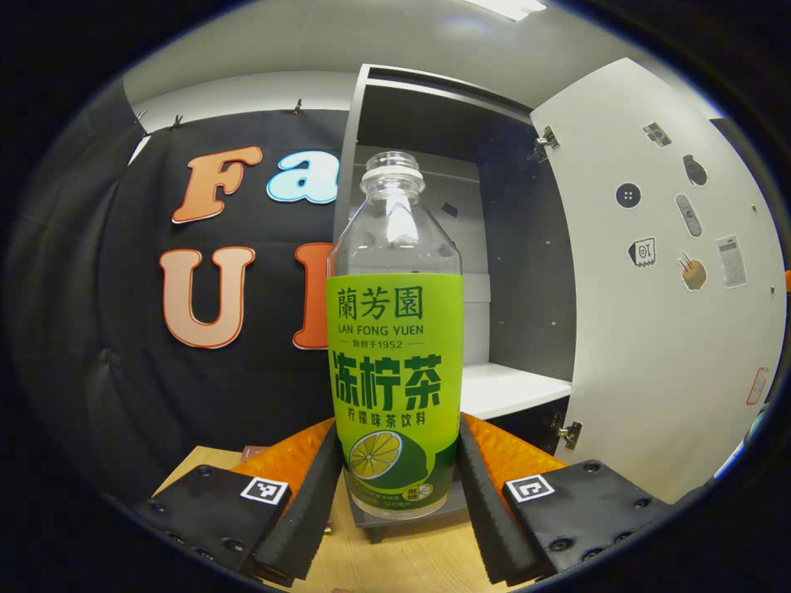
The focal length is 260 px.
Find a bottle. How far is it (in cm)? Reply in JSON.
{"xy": [393, 263], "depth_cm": 9.3}
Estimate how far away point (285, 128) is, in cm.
72.0
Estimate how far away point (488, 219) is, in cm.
61.2
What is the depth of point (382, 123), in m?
0.468
